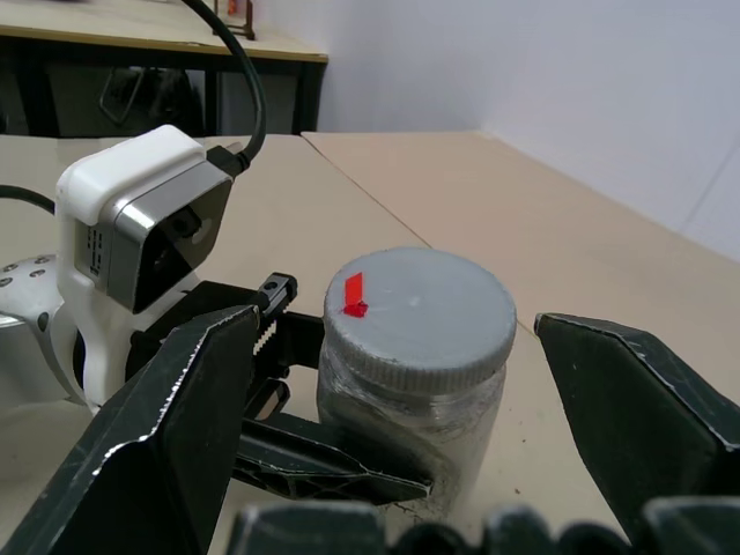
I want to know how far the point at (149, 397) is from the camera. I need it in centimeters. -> approximately 6.3 cm
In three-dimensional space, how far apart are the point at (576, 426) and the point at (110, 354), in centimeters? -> approximately 13.7 cm
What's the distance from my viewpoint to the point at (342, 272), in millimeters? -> approximately 115 mm
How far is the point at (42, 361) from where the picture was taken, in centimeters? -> approximately 17.3 cm
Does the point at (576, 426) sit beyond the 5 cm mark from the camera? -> yes
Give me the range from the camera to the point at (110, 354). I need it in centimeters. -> approximately 14.6 cm
